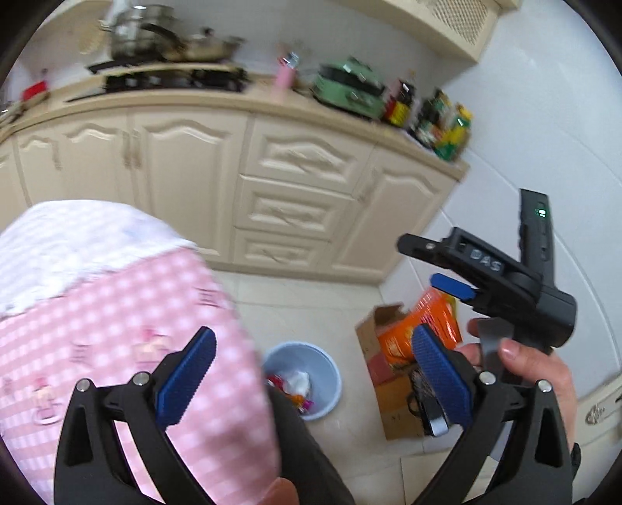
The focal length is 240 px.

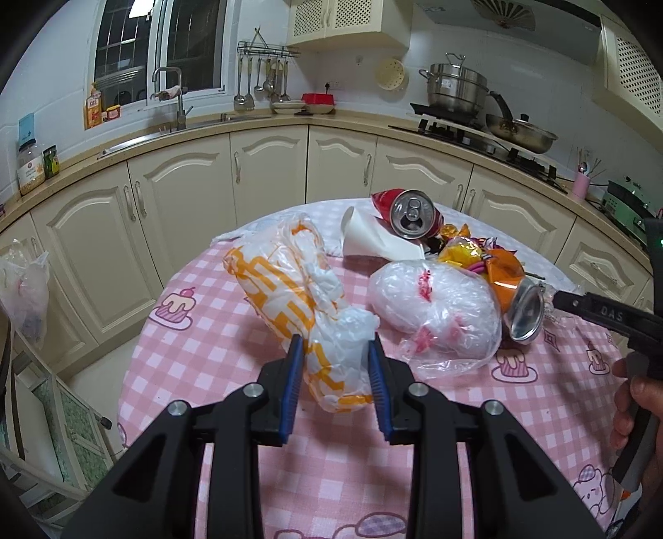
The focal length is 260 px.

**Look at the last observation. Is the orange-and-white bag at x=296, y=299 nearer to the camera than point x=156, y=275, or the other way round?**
the orange-and-white bag at x=296, y=299

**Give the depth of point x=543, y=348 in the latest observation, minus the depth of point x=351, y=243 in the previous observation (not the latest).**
-854 mm

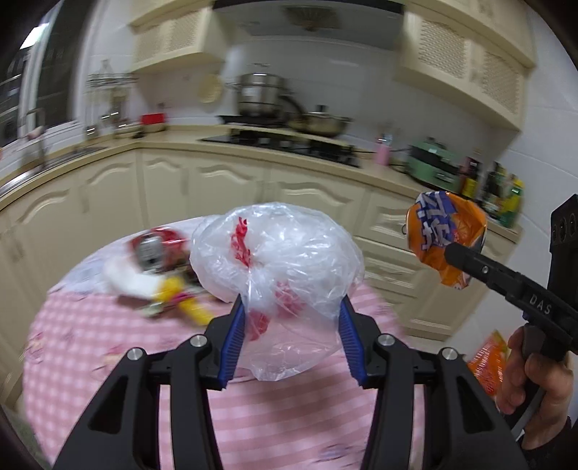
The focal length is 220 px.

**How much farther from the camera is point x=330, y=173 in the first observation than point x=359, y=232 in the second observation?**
521 mm

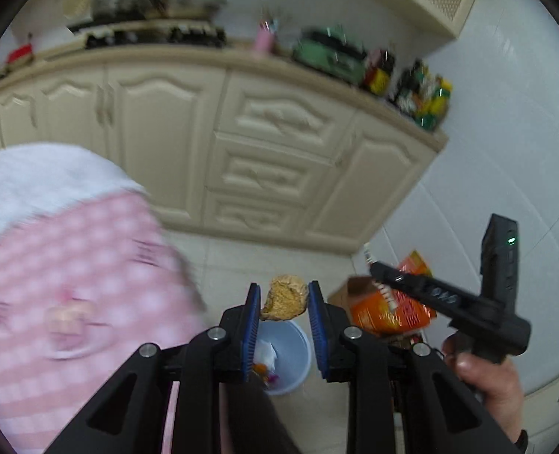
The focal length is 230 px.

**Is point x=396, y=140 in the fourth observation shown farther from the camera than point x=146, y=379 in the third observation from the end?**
yes

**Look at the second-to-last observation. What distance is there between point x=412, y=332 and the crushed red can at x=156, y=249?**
1313 mm

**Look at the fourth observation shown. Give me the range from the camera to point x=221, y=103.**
586 mm

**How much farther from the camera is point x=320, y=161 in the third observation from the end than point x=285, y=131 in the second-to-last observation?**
285 mm

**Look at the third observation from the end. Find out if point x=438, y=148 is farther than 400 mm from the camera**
yes

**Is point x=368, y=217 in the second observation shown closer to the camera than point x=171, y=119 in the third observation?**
yes

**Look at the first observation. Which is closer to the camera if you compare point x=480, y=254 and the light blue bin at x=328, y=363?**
point x=480, y=254

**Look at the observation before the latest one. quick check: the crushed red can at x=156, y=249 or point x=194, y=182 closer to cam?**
the crushed red can at x=156, y=249

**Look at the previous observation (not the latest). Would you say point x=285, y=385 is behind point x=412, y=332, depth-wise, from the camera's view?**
no

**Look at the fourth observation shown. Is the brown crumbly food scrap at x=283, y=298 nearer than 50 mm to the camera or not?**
no

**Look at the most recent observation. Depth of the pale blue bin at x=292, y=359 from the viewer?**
648 mm

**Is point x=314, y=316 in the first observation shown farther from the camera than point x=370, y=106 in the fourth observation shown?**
yes

